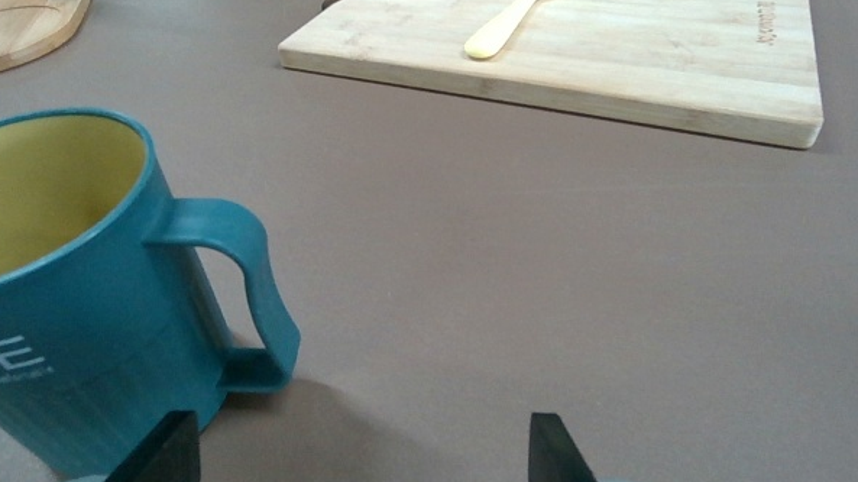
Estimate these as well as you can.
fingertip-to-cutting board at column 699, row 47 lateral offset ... Right: 19.4 cm.
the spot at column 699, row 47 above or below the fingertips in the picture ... Above.
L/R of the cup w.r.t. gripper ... Left.
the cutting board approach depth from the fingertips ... 19.3 cm.
